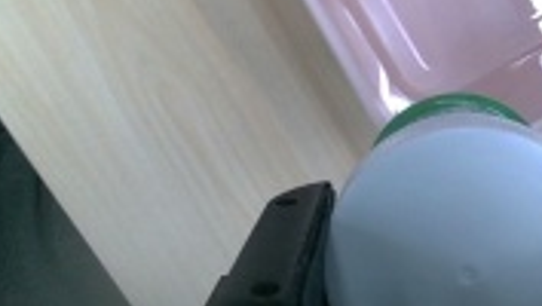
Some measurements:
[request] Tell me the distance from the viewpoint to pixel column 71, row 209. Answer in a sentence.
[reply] It's roughly 334 millimetres from the lens.
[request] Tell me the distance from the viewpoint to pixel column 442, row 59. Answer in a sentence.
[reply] It's roughly 287 millimetres from the lens.
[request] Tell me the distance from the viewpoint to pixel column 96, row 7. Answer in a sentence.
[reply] It's roughly 316 millimetres from the lens.
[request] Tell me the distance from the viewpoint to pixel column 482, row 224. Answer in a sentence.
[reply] It's roughly 83 millimetres from the lens.
